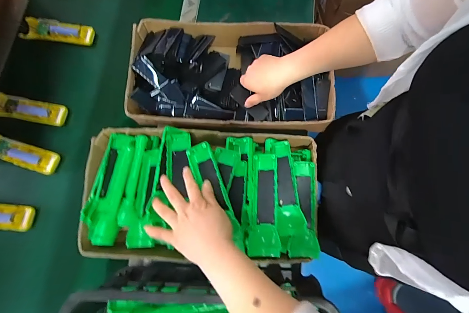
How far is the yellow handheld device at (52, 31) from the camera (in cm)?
62.3
